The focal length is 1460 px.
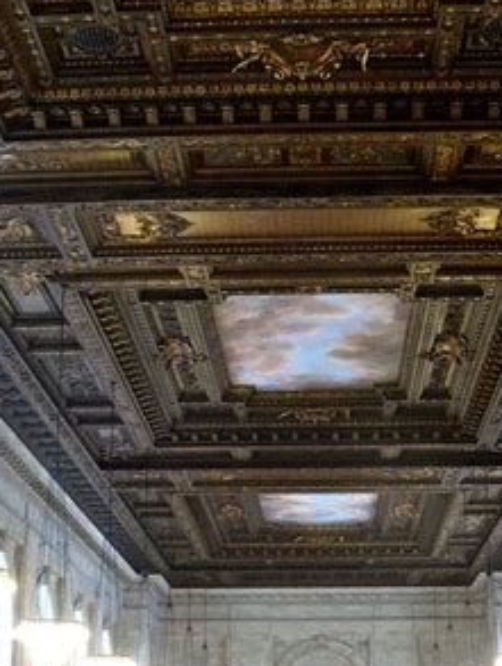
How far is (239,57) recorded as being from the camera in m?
12.3

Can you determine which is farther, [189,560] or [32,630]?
[189,560]

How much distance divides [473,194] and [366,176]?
3.42 feet

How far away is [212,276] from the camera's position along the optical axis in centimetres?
1684

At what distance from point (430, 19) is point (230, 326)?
27.3ft

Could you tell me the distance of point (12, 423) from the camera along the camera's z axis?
78.7 ft

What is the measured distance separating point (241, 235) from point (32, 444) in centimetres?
1067

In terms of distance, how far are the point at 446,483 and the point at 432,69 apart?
1534 cm

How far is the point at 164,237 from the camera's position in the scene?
52.4ft

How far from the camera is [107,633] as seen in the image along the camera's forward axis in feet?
122

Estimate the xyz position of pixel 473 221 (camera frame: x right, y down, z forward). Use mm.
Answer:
(2352, -1171, 15479)

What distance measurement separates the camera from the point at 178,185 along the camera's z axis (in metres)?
14.2

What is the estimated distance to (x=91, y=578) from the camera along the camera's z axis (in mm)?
35705

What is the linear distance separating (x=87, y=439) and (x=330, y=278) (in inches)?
364

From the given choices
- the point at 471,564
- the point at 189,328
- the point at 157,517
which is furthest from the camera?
the point at 471,564

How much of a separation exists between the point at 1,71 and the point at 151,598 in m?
30.2

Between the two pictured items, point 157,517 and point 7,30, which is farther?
point 157,517

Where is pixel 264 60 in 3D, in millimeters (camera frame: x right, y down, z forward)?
(115, -2257, 12288)

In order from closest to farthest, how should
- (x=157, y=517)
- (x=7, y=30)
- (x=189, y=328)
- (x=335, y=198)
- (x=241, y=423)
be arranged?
1. (x=7, y=30)
2. (x=335, y=198)
3. (x=189, y=328)
4. (x=241, y=423)
5. (x=157, y=517)

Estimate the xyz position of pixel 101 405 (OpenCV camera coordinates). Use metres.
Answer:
(-2.38, 1.16, 23.18)

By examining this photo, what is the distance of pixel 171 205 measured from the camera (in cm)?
1432

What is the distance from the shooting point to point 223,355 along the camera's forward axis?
68.5ft

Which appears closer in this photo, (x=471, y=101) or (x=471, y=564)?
(x=471, y=101)
